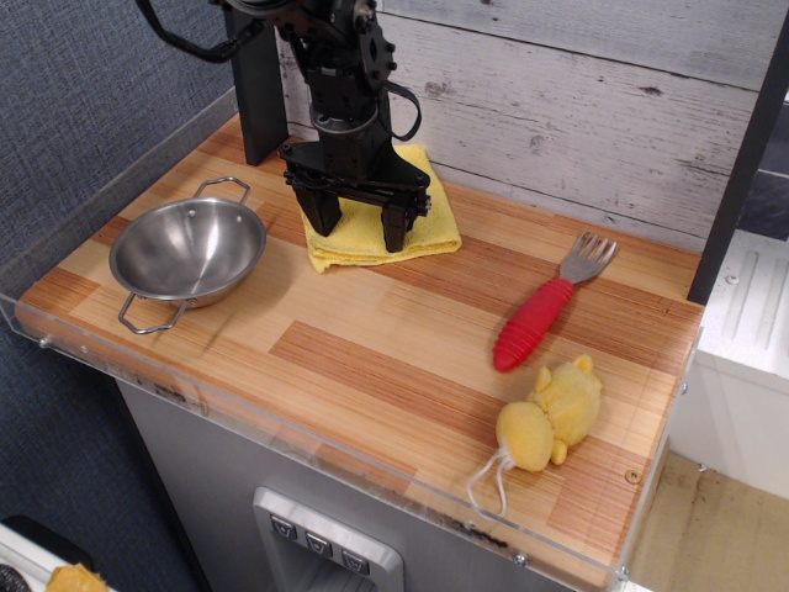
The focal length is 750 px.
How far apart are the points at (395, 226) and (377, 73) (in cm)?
10.1
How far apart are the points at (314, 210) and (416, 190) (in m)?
0.07
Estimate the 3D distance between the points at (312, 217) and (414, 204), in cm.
7.5
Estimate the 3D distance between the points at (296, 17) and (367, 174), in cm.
12.8
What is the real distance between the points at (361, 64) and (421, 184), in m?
0.09
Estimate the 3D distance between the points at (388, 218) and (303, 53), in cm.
11.4
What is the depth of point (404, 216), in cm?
47.1
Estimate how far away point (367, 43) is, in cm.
39.0
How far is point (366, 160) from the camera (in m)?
0.45
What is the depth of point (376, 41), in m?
0.40
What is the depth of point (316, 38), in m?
0.38
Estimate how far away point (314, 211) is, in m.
0.49
